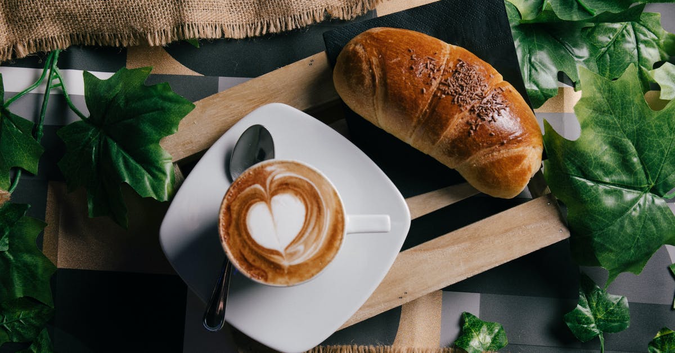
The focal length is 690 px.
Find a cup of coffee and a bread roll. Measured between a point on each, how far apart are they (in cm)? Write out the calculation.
Cup of coffee: pixel (287, 222), depth ≈ 44.1 cm
Bread roll: pixel (442, 107), depth ≈ 47.9 cm
Difference in the image plane ≈ 13.0 cm
Depth difference = 47.9 - 44.1 = 3.8 cm
Total distance = sqrt(difference in the image plane^2 + depth difference^2) = sqrt(13.0^2 + 3.8^2) = 13.5 cm
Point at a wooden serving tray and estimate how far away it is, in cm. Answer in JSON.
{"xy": [417, 258], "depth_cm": 49.7}
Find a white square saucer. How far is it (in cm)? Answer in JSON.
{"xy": [317, 294], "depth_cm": 47.9}
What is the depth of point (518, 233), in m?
0.501
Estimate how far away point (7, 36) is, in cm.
52.6
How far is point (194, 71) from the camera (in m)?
0.549
